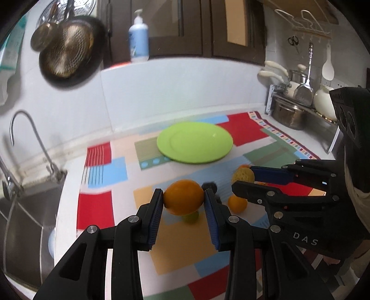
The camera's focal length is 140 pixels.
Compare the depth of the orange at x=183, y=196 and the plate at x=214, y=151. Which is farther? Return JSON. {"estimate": "plate"}
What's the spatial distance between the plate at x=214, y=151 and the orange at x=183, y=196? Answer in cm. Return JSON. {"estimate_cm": 27.9}
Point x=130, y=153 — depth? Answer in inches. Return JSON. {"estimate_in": 15.4}
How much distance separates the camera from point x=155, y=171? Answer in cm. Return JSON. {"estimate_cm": 32.8}
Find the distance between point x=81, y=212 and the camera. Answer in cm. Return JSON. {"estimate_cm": 21.5}
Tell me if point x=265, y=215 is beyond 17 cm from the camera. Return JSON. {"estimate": true}
